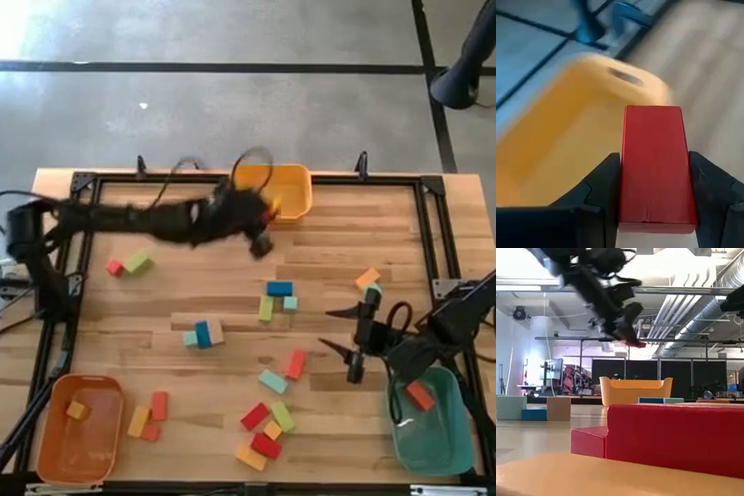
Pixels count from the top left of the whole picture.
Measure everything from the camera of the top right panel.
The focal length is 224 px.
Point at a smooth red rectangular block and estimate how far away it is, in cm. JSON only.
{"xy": [655, 165], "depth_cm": 9.2}
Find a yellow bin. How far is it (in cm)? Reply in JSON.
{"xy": [547, 144], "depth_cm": 27.9}
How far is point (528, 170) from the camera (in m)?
0.265
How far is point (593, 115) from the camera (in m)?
0.317
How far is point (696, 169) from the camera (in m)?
0.087
